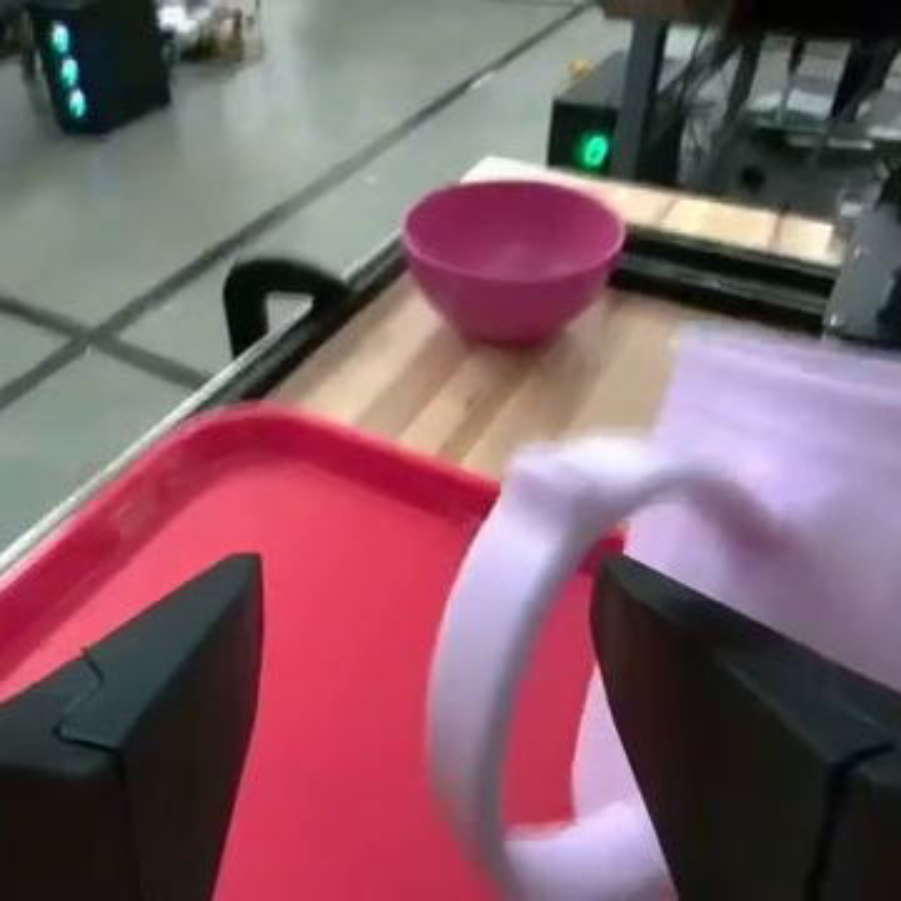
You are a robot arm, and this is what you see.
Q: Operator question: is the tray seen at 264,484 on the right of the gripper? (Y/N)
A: N
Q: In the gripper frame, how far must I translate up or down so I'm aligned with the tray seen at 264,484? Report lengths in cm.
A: down: 12.0 cm
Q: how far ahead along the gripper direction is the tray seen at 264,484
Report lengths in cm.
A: 34.4 cm
